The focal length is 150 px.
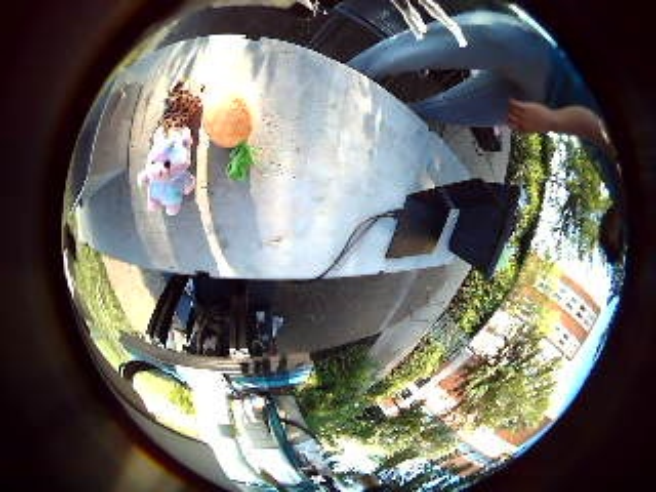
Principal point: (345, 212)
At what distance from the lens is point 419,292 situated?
2.00m

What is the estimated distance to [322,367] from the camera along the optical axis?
4.911 ft

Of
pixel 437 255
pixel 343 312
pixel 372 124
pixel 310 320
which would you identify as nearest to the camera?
pixel 372 124

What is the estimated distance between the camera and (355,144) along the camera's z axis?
1.149 ft

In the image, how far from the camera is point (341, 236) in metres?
0.43

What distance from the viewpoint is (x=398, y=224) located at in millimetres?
507

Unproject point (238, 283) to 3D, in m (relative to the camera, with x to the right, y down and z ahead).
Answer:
(-0.386, 0.213, 0.493)

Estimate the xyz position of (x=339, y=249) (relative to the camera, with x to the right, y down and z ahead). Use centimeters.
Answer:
(-0.7, 6.5, 45.0)

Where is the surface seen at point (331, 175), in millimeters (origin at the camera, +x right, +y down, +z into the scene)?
(-25, -123, 353)

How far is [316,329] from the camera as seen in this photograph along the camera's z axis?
1.33 meters

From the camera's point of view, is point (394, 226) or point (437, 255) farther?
point (437, 255)

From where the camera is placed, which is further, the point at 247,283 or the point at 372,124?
the point at 247,283

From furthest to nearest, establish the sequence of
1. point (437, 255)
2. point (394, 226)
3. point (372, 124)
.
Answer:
point (437, 255) → point (394, 226) → point (372, 124)

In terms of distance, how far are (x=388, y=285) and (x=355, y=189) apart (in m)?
1.44

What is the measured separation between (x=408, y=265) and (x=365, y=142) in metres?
0.56

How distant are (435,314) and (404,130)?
417.4 centimetres

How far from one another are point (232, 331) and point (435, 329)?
16.927 ft

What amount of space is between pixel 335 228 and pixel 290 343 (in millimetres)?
1515

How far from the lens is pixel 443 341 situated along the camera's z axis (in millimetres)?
3203

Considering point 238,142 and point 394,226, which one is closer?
point 238,142

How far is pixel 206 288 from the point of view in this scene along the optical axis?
398 mm

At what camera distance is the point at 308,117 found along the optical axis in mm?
283

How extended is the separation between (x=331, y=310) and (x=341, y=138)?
1.37 meters
